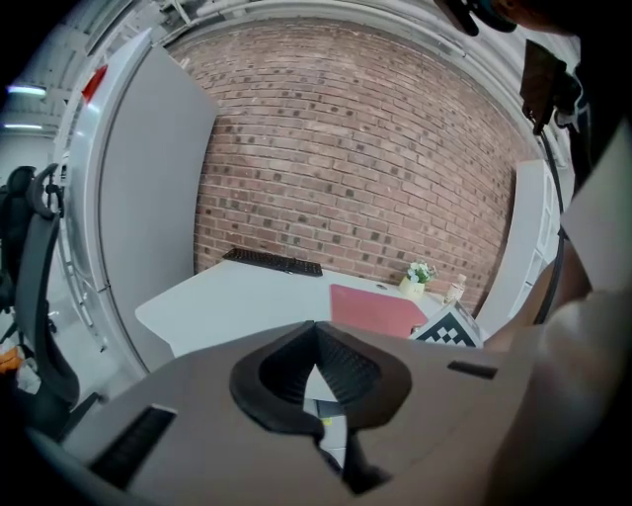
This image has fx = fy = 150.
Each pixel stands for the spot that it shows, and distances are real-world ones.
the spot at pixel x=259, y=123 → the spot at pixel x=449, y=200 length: 113.8 cm
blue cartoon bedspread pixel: Not in the image
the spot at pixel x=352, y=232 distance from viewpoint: 73.4 cm
